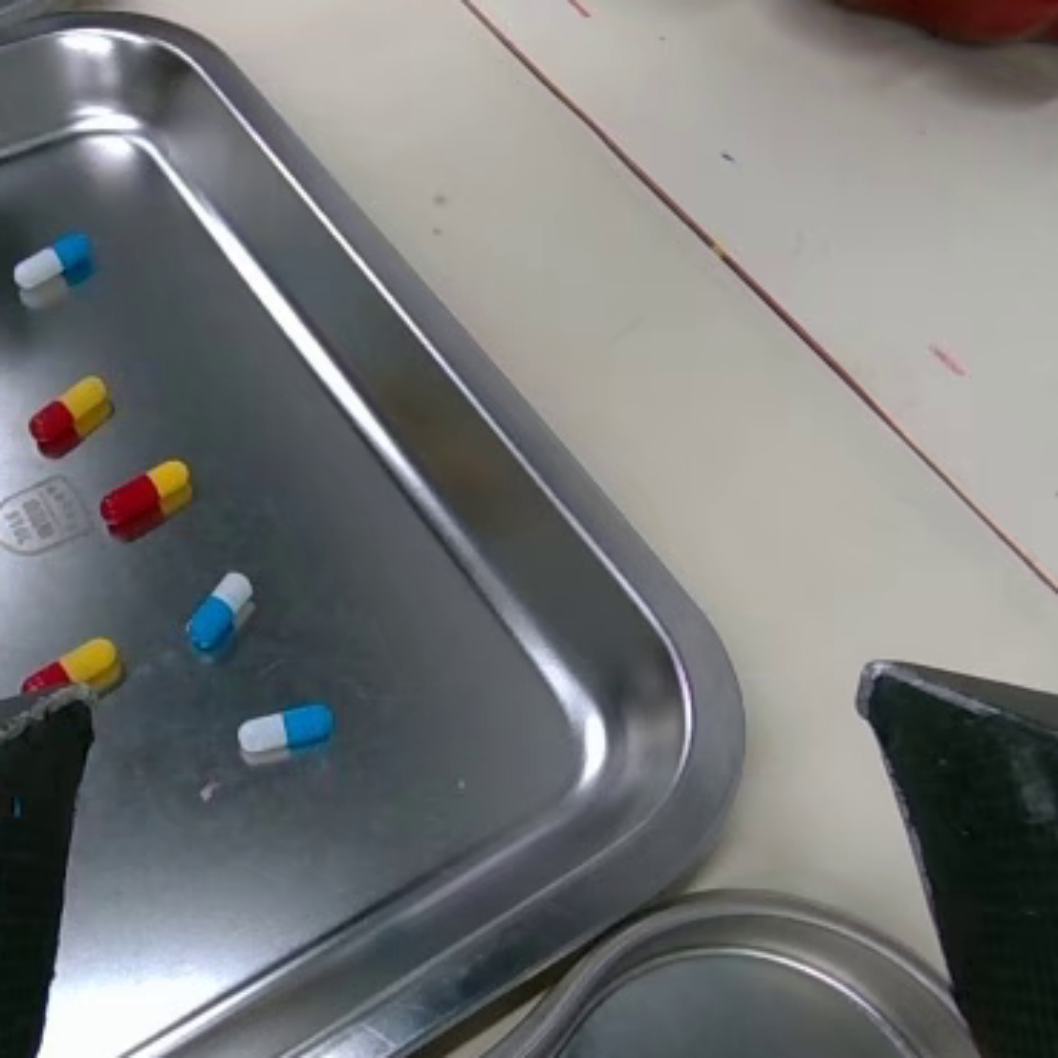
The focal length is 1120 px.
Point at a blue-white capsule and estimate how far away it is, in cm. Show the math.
Pixel: (213, 623)
Edges: (193, 647), (247, 584)
Span in the image = √((247 − 193)² + (647 − 584)²) = 83 px
Physical span ≈ 2.0 cm
Depth = focal length × physical span ÷ span in the image = 1120 × 2.0 ÷ 83 = 27.0 cm
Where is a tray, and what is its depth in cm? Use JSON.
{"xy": [276, 924], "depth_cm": 23.0}
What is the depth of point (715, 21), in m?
0.383
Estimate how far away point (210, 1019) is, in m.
0.220
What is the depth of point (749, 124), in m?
0.357
